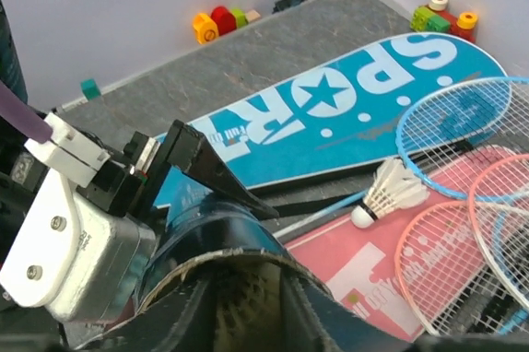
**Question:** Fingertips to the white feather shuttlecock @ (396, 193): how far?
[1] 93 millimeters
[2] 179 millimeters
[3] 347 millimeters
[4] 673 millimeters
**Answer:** [3] 347 millimeters

